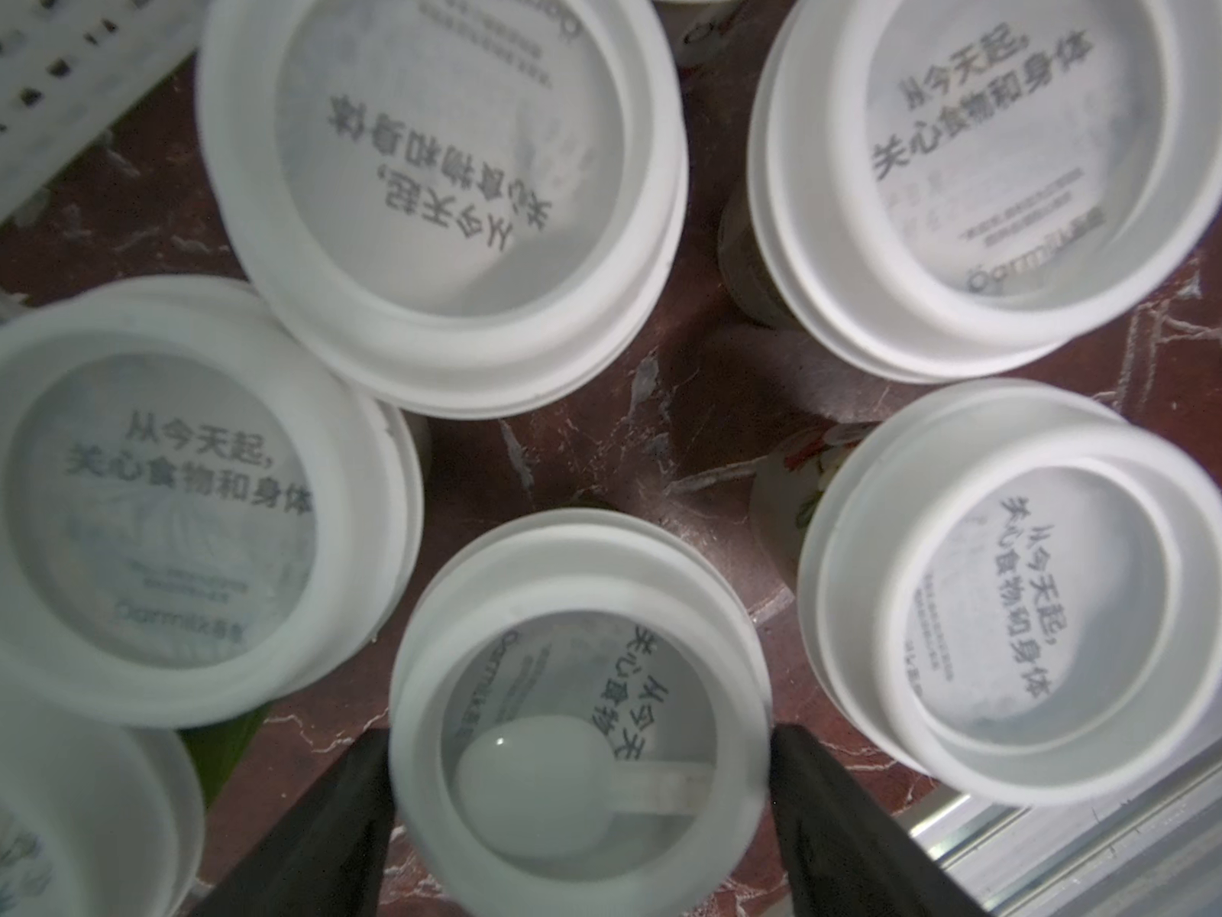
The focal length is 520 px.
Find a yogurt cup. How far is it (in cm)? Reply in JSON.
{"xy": [173, 494], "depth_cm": 8.9}
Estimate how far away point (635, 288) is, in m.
0.078
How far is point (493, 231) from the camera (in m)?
0.091
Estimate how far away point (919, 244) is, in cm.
8.6
